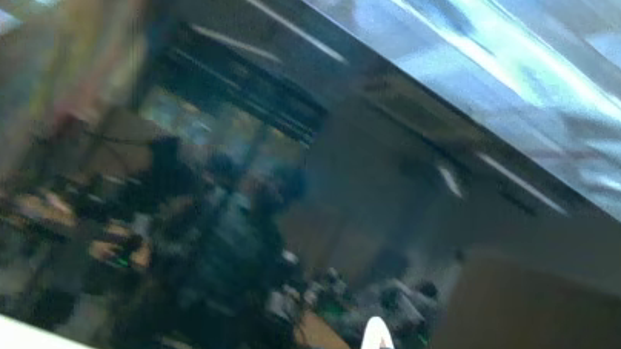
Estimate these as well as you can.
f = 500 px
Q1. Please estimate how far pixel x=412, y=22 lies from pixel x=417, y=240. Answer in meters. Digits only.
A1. 1.568

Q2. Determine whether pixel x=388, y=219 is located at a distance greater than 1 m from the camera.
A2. No.

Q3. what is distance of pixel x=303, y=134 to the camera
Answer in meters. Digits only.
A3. 0.792

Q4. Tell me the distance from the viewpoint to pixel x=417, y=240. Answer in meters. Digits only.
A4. 0.774

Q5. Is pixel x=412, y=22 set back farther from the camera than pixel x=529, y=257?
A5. Yes.

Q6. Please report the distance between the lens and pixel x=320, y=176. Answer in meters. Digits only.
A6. 0.783

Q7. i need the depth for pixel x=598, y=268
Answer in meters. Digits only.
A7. 0.791

